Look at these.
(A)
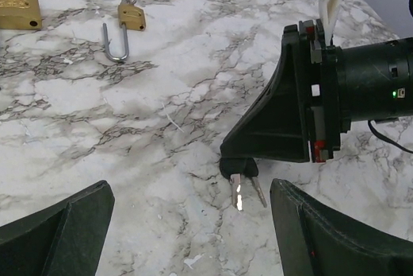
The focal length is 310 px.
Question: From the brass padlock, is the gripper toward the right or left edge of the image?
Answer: right

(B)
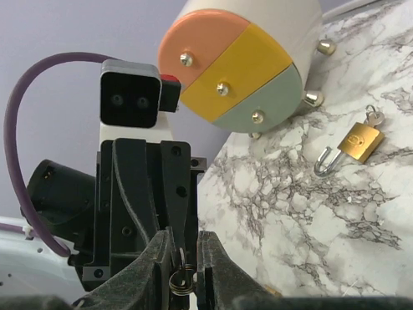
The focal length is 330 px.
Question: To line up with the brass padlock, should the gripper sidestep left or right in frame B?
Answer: right

